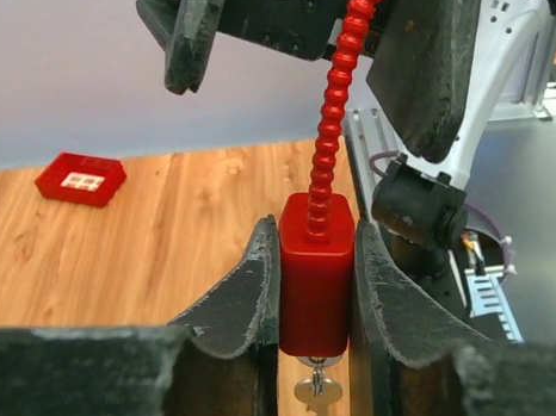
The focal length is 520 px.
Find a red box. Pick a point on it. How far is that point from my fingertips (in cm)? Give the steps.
Where the fingertips would meet: at (321, 231), depth ≈ 14.9 cm
Red box: at (80, 178), depth ≈ 71.2 cm
Forward = object depth - fingertip depth = 71.2 - 14.9 = 56.3 cm
Right of the fingertips ≈ -34.0 cm
Down from the fingertips ≈ -0.7 cm
Total distance = √(forward² + right² + down²) = √(56.3² + (-34.0)² + (-0.7)²) = 65.8 cm
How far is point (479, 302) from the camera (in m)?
0.56
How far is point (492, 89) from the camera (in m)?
0.48
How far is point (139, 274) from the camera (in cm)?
60.8
